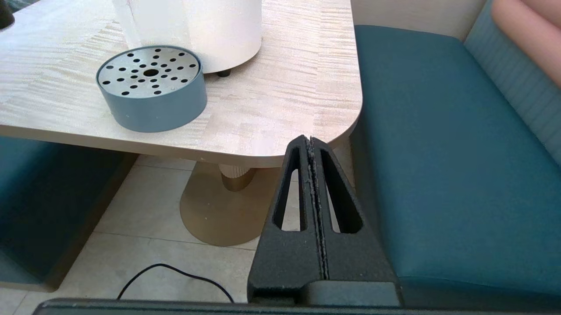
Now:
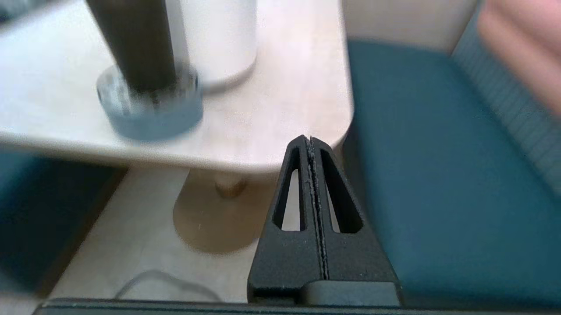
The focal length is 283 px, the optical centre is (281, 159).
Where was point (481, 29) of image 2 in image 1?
[496, 14]
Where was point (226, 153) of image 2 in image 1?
[231, 143]
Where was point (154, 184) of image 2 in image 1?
[161, 176]
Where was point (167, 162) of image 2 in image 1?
[170, 153]
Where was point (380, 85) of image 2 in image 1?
[389, 74]
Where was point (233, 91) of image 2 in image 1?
[238, 80]
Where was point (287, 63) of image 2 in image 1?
[293, 50]
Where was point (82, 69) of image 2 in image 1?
[83, 59]
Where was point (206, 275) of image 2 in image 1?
[213, 266]
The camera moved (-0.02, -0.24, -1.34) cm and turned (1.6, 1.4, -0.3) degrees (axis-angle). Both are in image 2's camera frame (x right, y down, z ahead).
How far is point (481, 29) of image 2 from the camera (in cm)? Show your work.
Same point in image 1: (496, 14)
Lens distortion: small
Without the rotation = (496, 14) rotated by (-1.6, -1.4, 0.3) degrees = (483, 27)
Disparity in x = 483 − 481 = 2 px, too small to triangulate
Depth by eye ≈ 113.3 cm
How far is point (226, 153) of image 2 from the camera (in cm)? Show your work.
Same point in image 1: (231, 143)
Lens distortion: small
Without the rotation = (231, 143) rotated by (-1.6, -1.4, 0.3) degrees = (224, 151)
Disparity in x = 224 − 226 = -2 px, too small to triangulate
Depth by eye ≈ 34.8 cm
